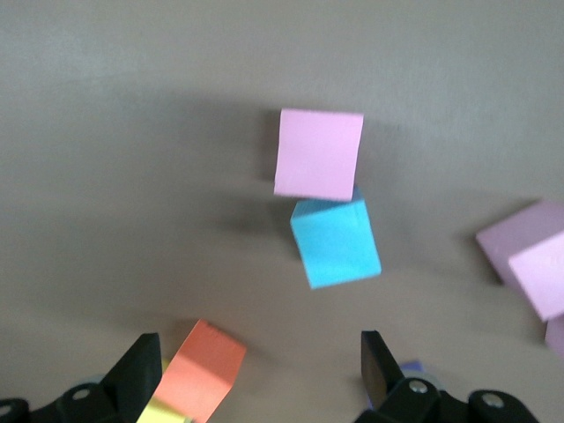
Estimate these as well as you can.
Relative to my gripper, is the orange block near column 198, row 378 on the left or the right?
Left.
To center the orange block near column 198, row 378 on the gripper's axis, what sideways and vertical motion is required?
68 millimetres to the left and 113 millimetres down.
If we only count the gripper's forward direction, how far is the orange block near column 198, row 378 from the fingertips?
144 millimetres.
